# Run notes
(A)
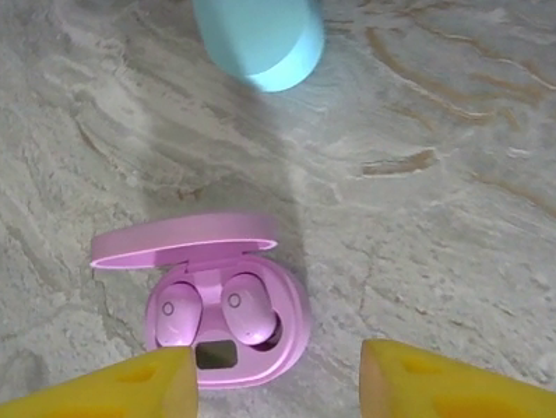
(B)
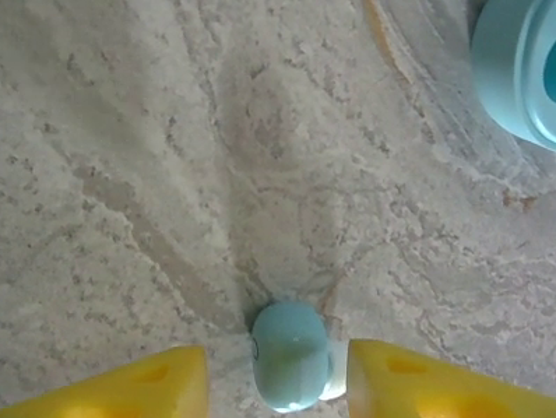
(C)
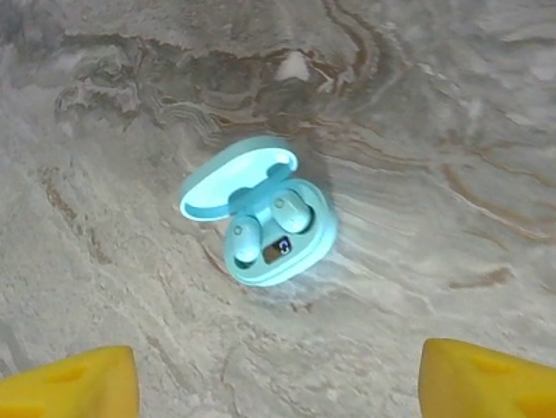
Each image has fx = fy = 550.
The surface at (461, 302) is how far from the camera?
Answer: Approximately 216 mm
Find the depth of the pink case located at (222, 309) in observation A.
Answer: Approximately 173 mm
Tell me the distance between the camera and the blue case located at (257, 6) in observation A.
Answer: Approximately 176 mm
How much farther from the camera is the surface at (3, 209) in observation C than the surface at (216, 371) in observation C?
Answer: Approximately 154 mm
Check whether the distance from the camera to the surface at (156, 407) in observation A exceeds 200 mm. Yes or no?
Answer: No
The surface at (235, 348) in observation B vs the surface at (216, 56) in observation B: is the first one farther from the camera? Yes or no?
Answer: Yes
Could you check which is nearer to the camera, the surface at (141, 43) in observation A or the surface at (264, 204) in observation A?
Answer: The surface at (264, 204) in observation A
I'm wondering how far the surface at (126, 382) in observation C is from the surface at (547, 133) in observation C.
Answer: Approximately 186 mm
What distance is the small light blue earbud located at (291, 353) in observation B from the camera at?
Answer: Approximately 104 mm
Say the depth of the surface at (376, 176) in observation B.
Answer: Approximately 112 mm
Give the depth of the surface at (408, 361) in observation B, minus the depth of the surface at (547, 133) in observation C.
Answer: -127 mm
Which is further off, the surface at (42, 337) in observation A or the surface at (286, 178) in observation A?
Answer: The surface at (42, 337) in observation A
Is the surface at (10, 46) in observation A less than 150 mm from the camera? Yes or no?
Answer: No
